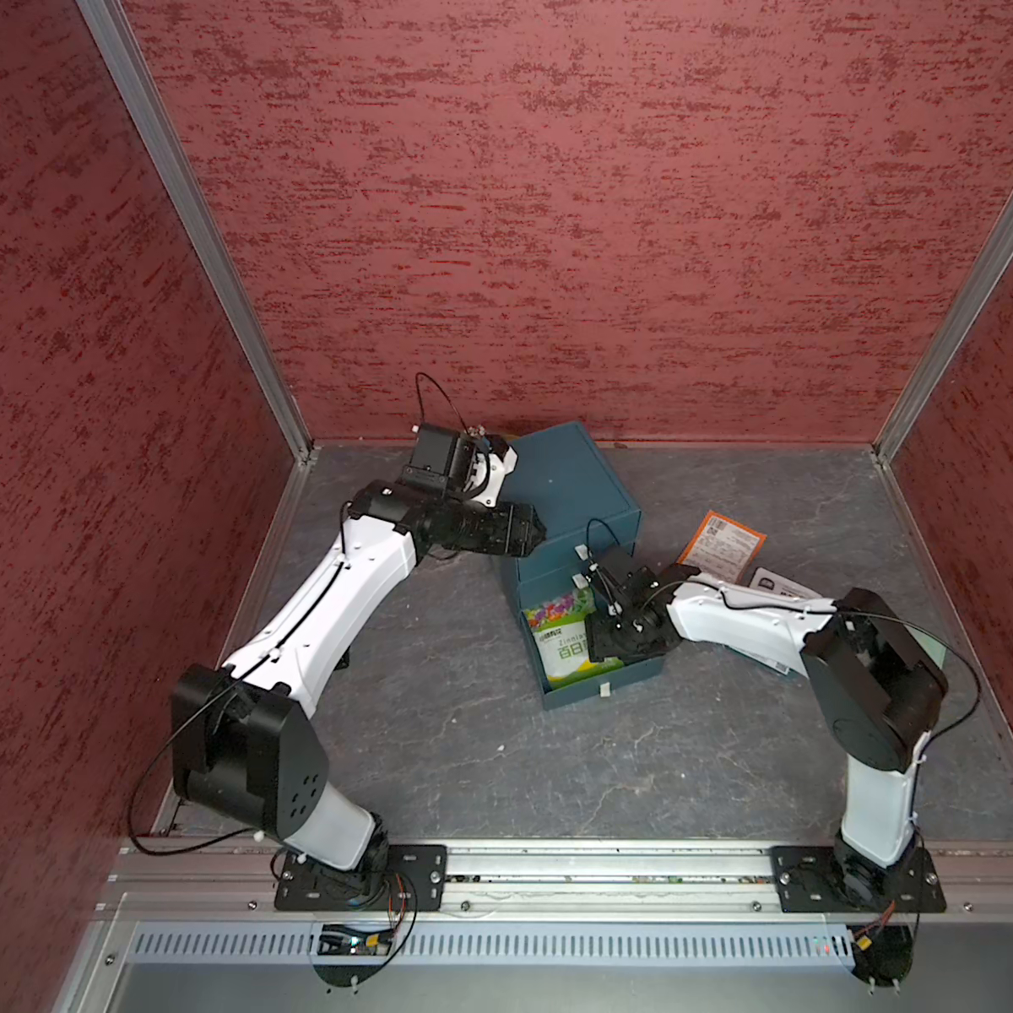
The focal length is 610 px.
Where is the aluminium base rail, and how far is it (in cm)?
(493, 883), 76.7 cm
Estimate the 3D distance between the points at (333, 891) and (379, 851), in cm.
9.1
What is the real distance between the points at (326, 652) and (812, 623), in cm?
40.7
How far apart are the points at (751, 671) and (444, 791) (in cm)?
47.9
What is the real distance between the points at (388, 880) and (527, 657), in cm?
33.7
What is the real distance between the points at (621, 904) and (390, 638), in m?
0.494
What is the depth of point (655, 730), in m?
0.877
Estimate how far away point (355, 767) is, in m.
0.842
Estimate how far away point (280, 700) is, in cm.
43.5
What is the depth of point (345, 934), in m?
0.746
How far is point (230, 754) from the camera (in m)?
0.461
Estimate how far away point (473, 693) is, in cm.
90.9
